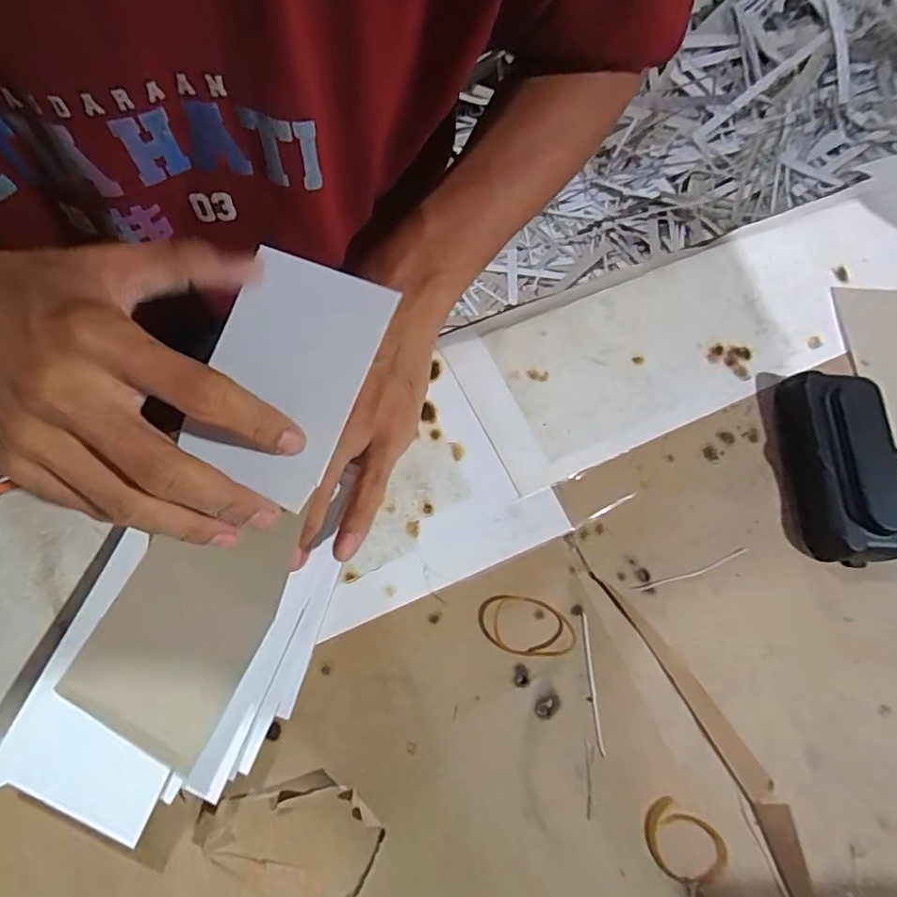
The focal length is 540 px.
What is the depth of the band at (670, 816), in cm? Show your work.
Edges: (647, 808), (717, 879)
Actual size ≈ 4.7 cm
Size in the image = √((717 - 647)² + (879 - 808)²) = 100 px
Depth = focal length × actual size / size in the image = 540 × 4.7 / 100 = 25.4 cm
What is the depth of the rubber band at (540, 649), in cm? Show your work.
Edges: (477, 621), (575, 633)
Actual size ≈ 5.2 cm
Size in the image = √((575 - 477)² + (633 - 621)²) = 99 px
Depth = focal length × actual size / size in the image = 540 × 5.2 / 99 = 28.4 cm
